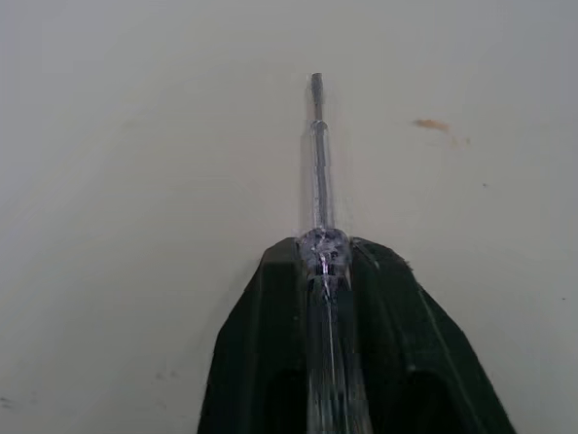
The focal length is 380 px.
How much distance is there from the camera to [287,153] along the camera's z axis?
0.394 ft

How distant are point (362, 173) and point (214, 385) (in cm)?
7.6

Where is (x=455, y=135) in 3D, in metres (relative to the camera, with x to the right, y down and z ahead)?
(0.054, -0.026, 0.122)

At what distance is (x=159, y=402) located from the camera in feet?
0.287

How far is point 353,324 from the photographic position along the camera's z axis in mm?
85

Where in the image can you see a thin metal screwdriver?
(316, 155)

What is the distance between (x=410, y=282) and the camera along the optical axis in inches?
2.92

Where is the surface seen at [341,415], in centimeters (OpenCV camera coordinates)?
(1.1, 4.0, 7.7)

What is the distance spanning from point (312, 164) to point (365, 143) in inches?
0.75

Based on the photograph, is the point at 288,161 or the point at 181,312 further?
the point at 288,161

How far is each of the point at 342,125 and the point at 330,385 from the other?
0.079 metres

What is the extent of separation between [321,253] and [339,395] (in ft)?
0.105

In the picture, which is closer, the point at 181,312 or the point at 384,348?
the point at 384,348

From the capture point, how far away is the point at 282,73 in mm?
136

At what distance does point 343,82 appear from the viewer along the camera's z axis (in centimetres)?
13.3

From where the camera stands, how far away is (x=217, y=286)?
0.101 m

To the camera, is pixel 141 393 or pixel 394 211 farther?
pixel 394 211

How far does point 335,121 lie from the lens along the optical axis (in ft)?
0.411
